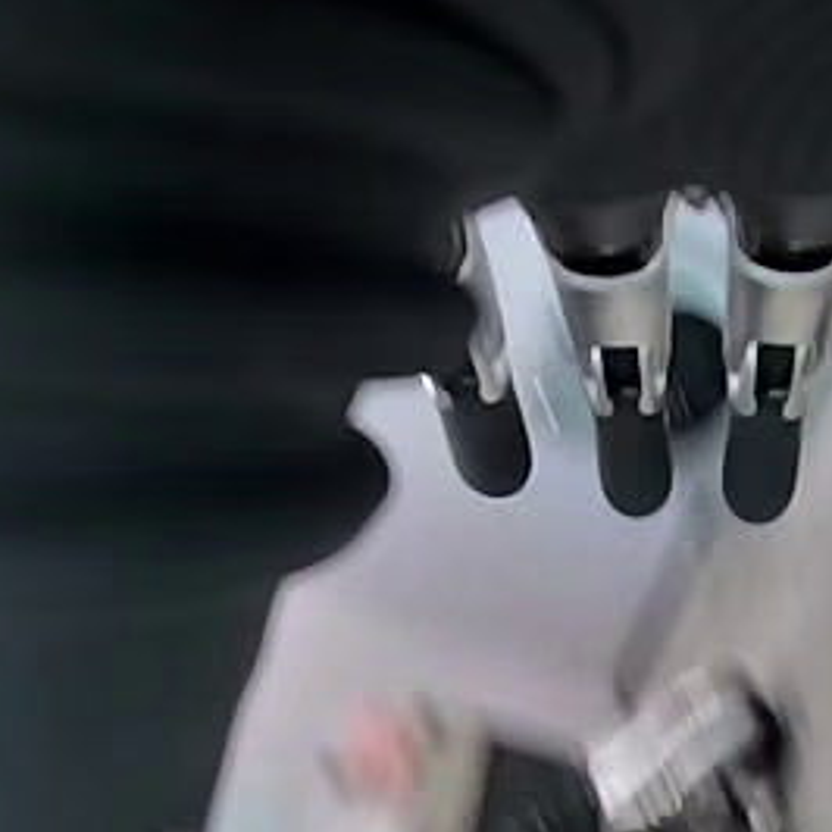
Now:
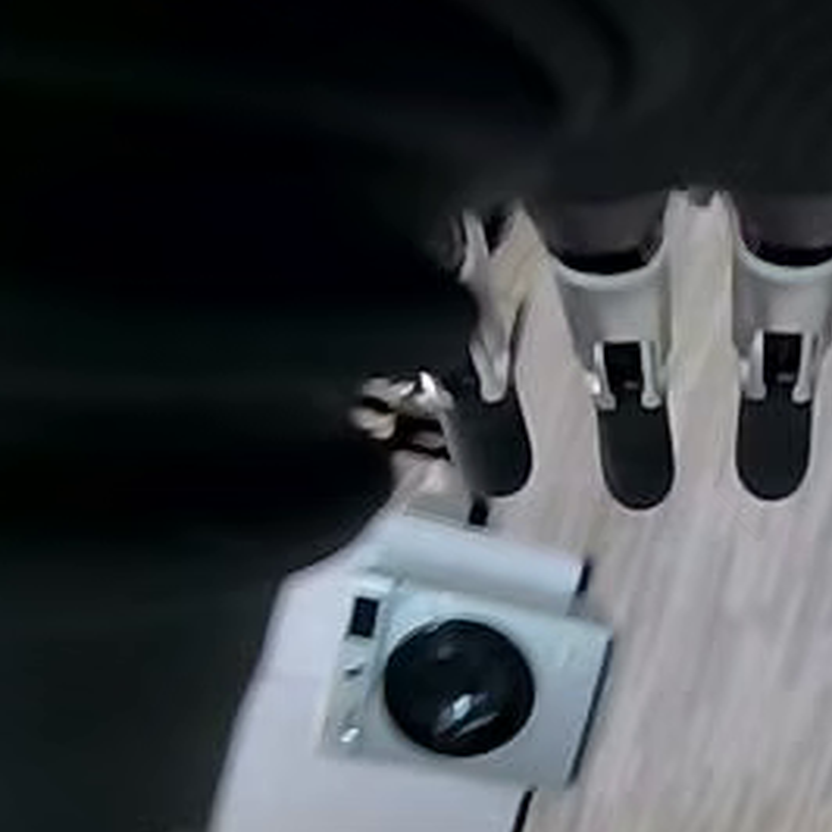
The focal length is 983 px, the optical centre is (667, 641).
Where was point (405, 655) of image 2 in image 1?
hidden
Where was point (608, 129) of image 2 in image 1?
on the gripper
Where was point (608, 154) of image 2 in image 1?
on the gripper
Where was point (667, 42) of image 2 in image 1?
on the gripper
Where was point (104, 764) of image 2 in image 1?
on the gripper
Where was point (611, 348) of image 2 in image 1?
on the gripper
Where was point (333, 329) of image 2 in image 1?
on the gripper
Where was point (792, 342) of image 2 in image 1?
on the gripper
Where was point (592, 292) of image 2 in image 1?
on the gripper
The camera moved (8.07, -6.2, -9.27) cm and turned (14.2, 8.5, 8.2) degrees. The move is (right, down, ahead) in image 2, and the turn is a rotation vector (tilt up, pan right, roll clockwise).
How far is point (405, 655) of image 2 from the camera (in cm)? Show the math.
Same point in image 1: hidden, so can't triangulate
Depth by eye ≈ 219.3 cm
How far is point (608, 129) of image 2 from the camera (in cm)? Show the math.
Same point in image 1: it moves with the camera, so can't triangulate
Depth by eye ≈ 7.4 cm
